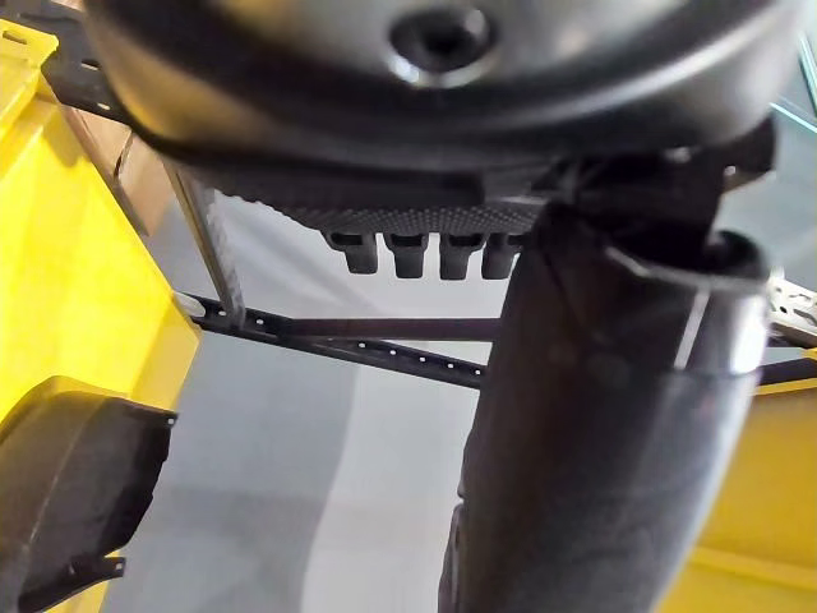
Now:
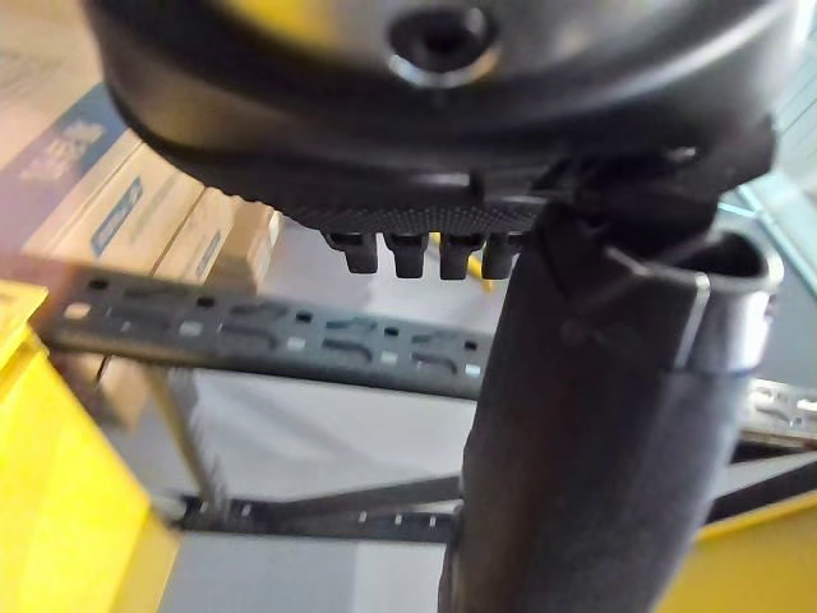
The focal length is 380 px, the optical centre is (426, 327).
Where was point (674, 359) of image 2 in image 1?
on the gripper
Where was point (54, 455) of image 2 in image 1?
[77, 215]
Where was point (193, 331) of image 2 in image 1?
hidden
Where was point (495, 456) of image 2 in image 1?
on the gripper
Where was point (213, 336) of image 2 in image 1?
hidden
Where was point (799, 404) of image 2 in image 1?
[805, 299]
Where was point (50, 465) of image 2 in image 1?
[74, 224]
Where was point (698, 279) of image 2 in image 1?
on the gripper
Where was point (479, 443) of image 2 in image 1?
on the gripper
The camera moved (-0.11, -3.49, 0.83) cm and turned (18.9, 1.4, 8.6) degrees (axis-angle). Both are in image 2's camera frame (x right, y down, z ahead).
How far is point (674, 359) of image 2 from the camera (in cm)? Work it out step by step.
In image 1: it moves with the camera, so can't triangulate
Depth ≈ 4.5 cm
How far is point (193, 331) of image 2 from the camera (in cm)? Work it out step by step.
In image 1: hidden, so can't triangulate
Depth ≈ 21.4 cm
